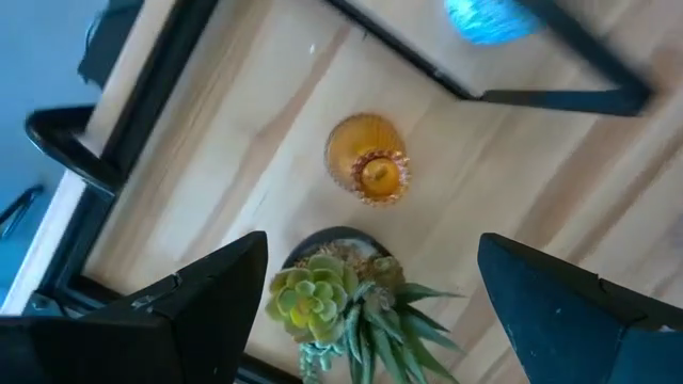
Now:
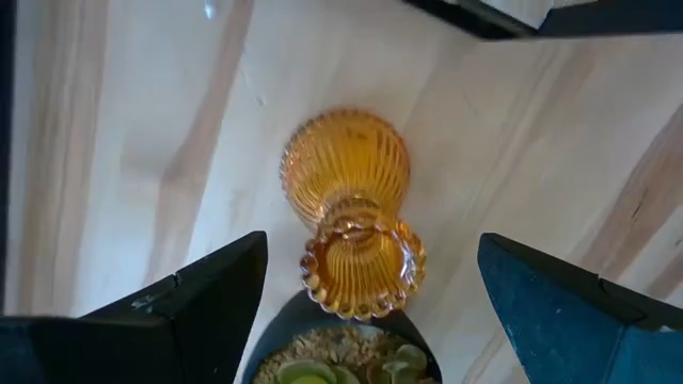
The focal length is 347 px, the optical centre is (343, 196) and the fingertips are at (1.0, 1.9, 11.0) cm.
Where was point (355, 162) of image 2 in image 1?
[375, 140]
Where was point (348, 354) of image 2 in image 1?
[351, 264]
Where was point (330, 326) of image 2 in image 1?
[344, 243]
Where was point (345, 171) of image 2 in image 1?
[368, 143]
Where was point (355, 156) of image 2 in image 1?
[375, 137]
